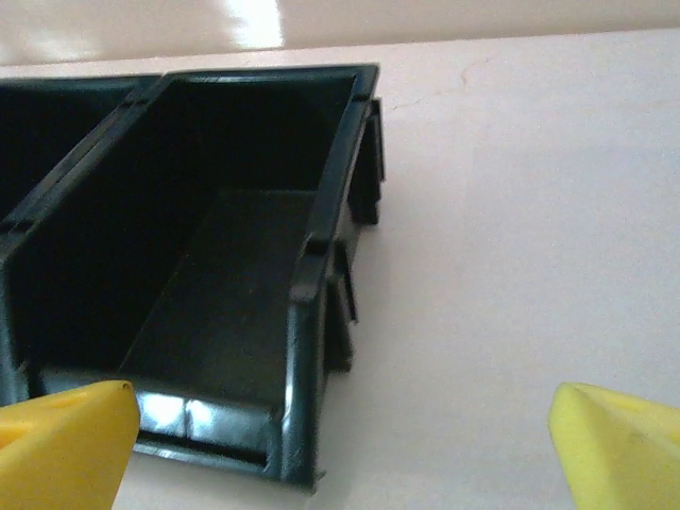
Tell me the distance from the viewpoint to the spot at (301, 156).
~24.3 cm
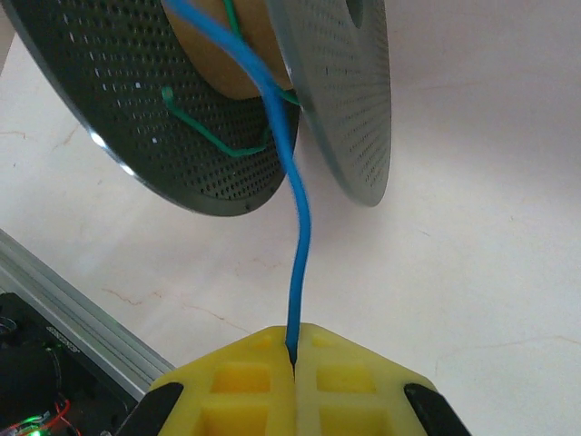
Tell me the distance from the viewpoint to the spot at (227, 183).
~15.5 cm
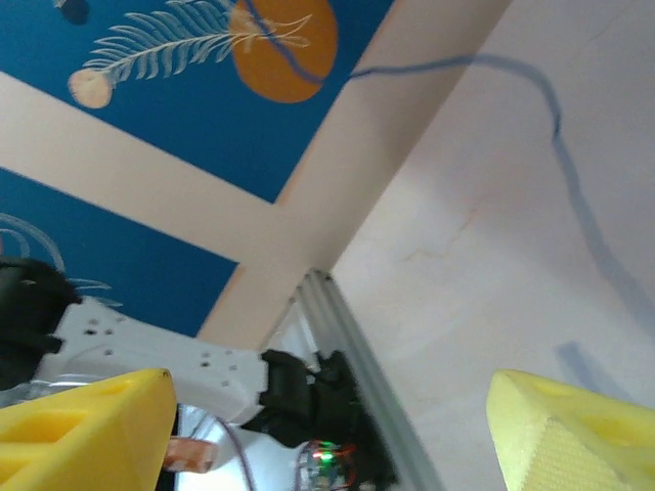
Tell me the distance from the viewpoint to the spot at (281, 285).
~76.3 cm
